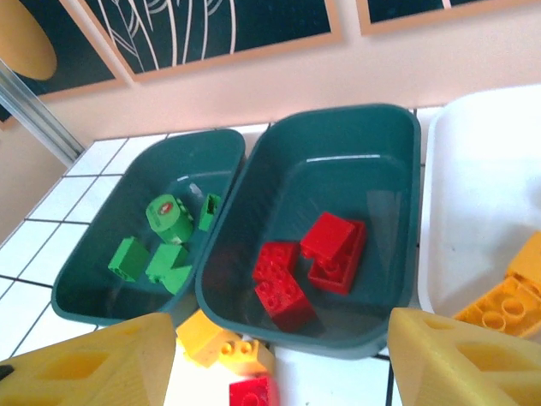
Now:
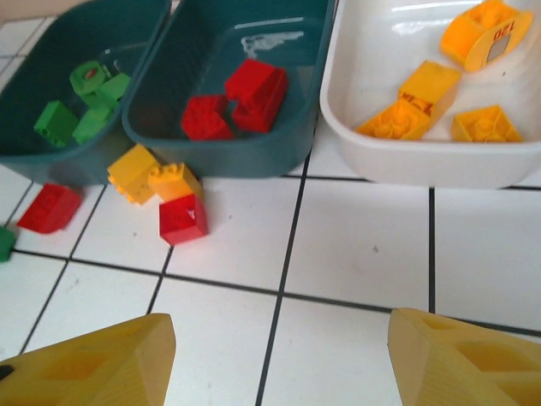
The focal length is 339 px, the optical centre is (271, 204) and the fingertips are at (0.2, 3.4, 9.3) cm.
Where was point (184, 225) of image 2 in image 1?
out of view
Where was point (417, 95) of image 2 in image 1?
[531, 277]
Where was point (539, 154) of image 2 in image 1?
out of view
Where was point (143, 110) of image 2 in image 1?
[215, 271]
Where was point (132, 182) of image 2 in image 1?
[200, 351]
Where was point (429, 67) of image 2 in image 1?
out of view
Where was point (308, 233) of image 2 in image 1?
out of view
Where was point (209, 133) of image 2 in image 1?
[285, 305]
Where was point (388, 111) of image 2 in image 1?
[496, 292]
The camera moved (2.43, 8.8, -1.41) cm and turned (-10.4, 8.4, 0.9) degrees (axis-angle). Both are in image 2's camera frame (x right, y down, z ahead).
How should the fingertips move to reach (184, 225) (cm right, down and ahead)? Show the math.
Same point in image 1: out of view, so can't triangulate
Depth by eye ≈ 26.3 cm
Right of the camera = (x − centre x) × depth ÷ focal length = (184 − 271) × 26.3 ÷ 339 = -6.7 cm
Down from the camera = (y − centre y) × depth ÷ focal length = (225 − 204) × 26.3 ÷ 339 = 1.6 cm
Offset = (right, down, depth) − fingertips = (-6.7, 1.6, 26.3) − (0.2, 3.4, 9.3) = (-6.9, -1.8, 17.0) cm
Would closing now pinch that exact spot? no
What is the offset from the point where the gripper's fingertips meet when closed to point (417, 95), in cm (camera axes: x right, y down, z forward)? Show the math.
Same point in image 1: (531, 277)
Lens distortion: small
Without the rotation = (531, 277) rotated by (10.4, -8.4, -0.9) degrees = (456, 207)
Disparity in y = 207 − 95 = 112 px
Pixels from centre = 207 − 204 = 3 px
Depth = (focal length × move down − pixels from centre × move ahead) ÷ disparity = (339 × 8.8 − 3 × (-1.41)) ÷ 112 = (2983.2 − (-4.23)) ÷ 112 = 2987.43 ÷ 112 = 26.7 cm
Right of the camera ≈ 11.5 cm
Down from the camera ≈ -8.7 cm
Offset = (right, down, depth) − fingertips = (11.5, -8.7, 26.7) − (0.2, 3.4, 9.3) = (11.3, -12.1, 17.4) cm
Would closing now pinch that exact spot? no
